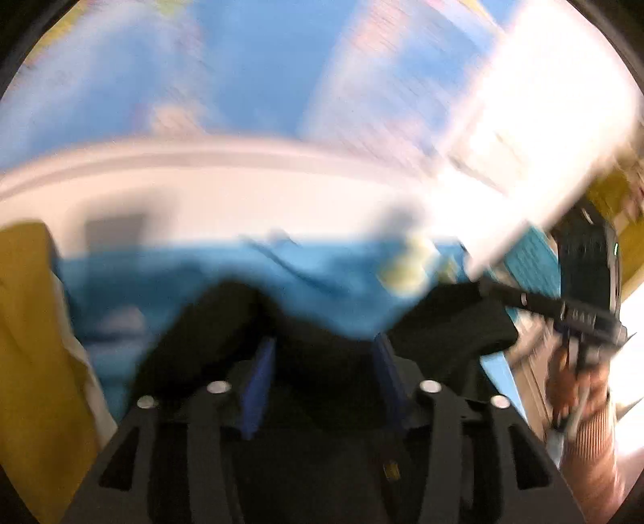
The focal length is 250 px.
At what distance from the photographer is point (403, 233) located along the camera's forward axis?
346mm

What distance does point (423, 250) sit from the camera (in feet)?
1.239

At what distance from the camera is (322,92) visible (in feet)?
0.455

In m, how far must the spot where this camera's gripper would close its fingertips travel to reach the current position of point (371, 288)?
0.199

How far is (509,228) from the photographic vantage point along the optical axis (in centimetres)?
53.7

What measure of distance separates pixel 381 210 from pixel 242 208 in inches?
6.34

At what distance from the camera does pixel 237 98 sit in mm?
123

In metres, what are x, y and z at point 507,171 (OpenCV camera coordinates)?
(0.304, -0.174, 0.298)

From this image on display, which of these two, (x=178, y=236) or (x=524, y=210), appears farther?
(x=524, y=210)

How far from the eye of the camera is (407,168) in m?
0.236

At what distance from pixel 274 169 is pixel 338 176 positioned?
6.2cm

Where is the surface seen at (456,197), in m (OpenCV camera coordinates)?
(0.199, -0.119, 0.317)

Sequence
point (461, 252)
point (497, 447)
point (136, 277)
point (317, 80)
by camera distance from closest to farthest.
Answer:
point (497, 447)
point (317, 80)
point (136, 277)
point (461, 252)

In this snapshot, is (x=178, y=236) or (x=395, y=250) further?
(x=395, y=250)

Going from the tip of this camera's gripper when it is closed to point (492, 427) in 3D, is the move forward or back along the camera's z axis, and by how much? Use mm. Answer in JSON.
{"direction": "back", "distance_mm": 82}

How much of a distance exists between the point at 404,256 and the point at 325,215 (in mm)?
164

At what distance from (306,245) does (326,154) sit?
3.99 inches

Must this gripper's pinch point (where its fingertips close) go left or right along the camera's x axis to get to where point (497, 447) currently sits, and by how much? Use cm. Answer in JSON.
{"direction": "right", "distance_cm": 4.5}

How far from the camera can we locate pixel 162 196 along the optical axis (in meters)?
0.161

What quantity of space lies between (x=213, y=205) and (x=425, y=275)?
34.0cm

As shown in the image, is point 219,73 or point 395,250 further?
point 395,250

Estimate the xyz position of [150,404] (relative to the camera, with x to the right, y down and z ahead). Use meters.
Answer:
(-0.055, 0.040, 0.058)

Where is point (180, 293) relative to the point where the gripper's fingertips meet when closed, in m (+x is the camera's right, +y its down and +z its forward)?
(-0.123, -0.021, 0.062)

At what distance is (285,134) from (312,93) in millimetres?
38

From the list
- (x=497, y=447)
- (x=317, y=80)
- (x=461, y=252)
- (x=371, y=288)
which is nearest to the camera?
(x=497, y=447)

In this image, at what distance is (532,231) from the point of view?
1.827 ft

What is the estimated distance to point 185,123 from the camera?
12.3cm
